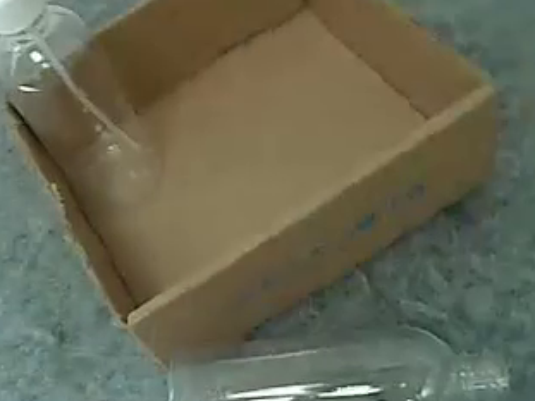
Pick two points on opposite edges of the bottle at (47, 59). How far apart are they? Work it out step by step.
Physical span ≈ 4.1 cm
Edge pixels: (5, 87), (88, 33)
Apparent span = sqrt((88 - 5)^2 + (87 - 33)^2) = 99 px
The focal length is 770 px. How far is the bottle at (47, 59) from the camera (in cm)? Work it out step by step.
Depth = focal length * physical span / apparent span = 770 * 4.1 / 99 = 31.9 cm
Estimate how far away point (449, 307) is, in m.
0.297
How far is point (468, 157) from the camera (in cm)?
29.1
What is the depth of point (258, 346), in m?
0.315
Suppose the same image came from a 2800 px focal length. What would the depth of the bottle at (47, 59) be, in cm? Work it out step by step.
Depth = focal length * physical span / apparent span = 2800 * 4.1 / 99 = 116.0 cm
